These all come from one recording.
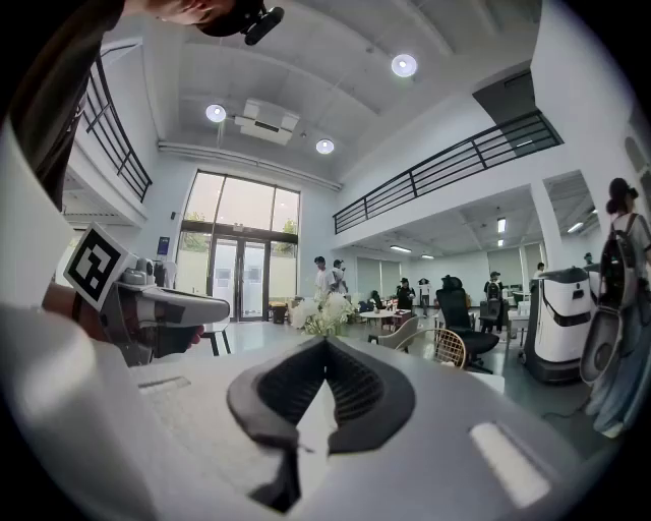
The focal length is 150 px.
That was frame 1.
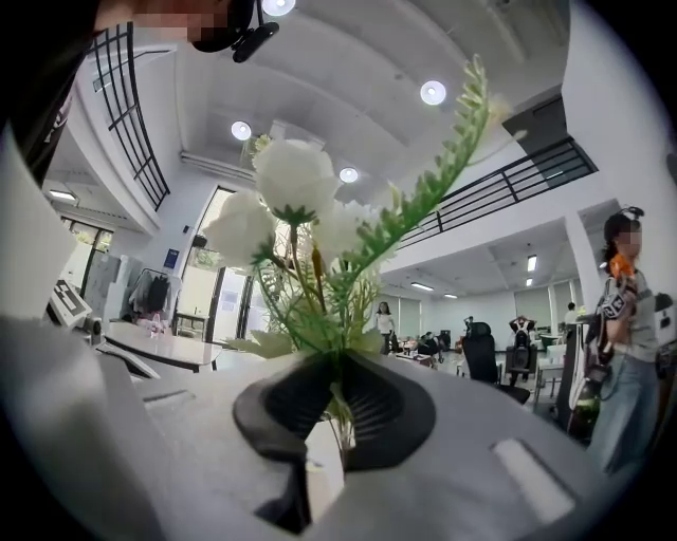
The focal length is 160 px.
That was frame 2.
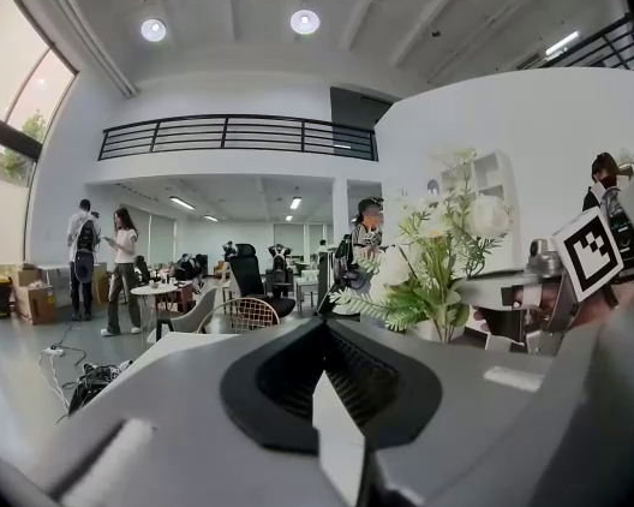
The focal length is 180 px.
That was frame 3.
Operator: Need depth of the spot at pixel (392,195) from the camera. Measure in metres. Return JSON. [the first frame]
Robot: {"result_m": 3.56}
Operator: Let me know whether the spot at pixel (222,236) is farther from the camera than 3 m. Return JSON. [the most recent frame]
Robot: {"result": true}
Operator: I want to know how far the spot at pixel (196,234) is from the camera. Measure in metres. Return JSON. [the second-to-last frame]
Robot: {"result_m": 3.29}
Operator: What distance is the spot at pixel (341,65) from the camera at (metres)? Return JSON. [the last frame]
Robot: {"result_m": 2.89}
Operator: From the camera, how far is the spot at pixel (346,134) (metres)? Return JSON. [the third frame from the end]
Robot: {"result_m": 4.11}
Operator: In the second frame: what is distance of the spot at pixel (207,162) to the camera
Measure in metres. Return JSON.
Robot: {"result_m": 3.21}
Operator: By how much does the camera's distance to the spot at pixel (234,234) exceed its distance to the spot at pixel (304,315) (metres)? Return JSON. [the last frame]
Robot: {"result_m": 3.29}
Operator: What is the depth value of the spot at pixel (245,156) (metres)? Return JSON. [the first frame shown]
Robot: {"result_m": 3.70}
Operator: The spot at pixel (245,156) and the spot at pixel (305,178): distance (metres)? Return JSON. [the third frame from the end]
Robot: {"result_m": 2.05}
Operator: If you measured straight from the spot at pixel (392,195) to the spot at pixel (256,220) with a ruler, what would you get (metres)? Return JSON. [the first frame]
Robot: {"result_m": 3.92}
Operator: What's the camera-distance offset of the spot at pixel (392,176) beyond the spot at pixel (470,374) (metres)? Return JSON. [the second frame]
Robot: {"result_m": 3.13}
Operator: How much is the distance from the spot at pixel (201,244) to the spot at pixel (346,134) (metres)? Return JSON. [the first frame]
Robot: {"result_m": 5.49}
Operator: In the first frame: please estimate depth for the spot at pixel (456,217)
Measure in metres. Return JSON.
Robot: {"result_m": 2.78}
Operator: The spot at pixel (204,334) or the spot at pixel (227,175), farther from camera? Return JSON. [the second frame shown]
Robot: {"result": "spot at pixel (227,175)"}
